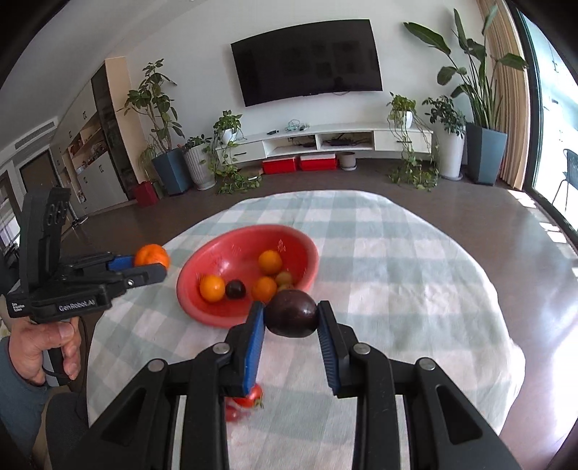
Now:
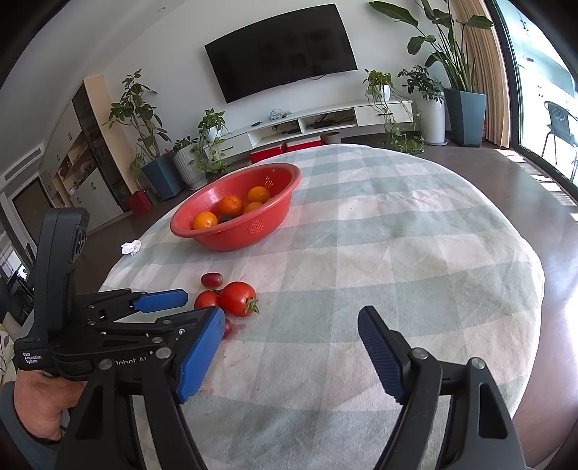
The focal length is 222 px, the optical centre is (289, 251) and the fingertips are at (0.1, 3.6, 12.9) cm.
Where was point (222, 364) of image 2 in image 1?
[230, 443]
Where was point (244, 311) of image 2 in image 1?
[251, 405]
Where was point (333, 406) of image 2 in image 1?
out of view
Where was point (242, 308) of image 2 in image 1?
[250, 403]
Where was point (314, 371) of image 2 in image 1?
[305, 460]
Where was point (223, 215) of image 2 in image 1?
[231, 279]
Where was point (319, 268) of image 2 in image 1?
[322, 371]
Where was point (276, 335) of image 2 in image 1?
[277, 429]
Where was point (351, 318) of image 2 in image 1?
[342, 425]
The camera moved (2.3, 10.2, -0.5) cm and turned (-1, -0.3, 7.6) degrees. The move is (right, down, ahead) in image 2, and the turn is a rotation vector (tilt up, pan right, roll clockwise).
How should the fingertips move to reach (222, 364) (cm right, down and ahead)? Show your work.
Match in image 1: (230, 443)
Lens distortion: too large to triangulate
Estimated depth ~ 16.6 cm
Right of the camera ~ -5.7 cm
Down from the camera ~ 9.7 cm
Offset = (right, down, depth) - fingertips = (-5.7, 9.7, 16.6) - (0.1, 3.6, 12.9) = (-5.8, 6.1, 3.7) cm
Between the fingers? no
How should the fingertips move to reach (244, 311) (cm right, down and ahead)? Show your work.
Match in image 1: (251, 405)
Lens distortion: too large to triangulate
Estimated depth ~ 18.7 cm
Right of the camera ~ -4.0 cm
Down from the camera ~ 5.3 cm
Offset = (right, down, depth) - fingertips = (-4.0, 5.3, 18.7) - (0.1, 3.6, 12.9) = (-4.1, 1.7, 5.8) cm
Between the fingers? no
